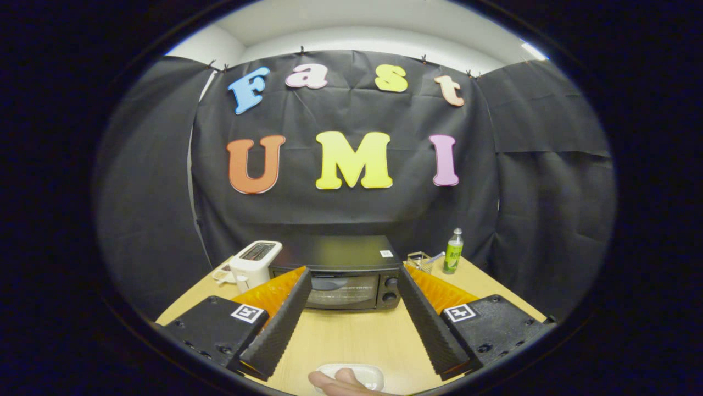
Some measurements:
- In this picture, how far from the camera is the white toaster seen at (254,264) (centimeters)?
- About 39.1 cm.
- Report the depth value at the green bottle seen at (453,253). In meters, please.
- About 0.533 m.
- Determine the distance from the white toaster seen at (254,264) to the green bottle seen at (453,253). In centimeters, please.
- About 61.6 cm.
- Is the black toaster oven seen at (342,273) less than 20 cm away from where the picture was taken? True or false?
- False.
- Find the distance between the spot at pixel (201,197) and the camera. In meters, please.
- About 0.667 m.
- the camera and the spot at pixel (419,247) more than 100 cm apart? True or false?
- False.
